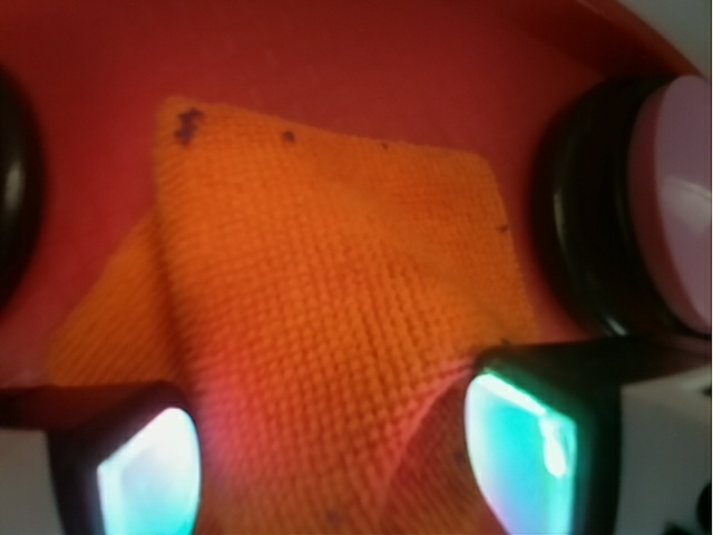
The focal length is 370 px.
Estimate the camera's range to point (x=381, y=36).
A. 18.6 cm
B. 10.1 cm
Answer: B. 10.1 cm
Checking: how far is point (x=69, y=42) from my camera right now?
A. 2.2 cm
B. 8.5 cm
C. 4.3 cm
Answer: B. 8.5 cm
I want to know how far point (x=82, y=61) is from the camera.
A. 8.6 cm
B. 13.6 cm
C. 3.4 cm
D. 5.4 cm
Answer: A. 8.6 cm
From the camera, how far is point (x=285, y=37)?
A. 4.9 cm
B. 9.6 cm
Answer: B. 9.6 cm
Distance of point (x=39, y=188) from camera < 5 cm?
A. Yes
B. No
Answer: B. No
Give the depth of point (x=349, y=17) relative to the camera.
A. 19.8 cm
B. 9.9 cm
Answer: B. 9.9 cm
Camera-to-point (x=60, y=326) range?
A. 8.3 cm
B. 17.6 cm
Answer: A. 8.3 cm
